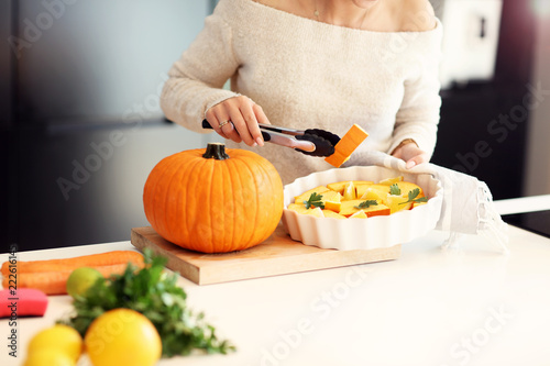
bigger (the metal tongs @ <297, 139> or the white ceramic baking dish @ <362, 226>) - The white ceramic baking dish.
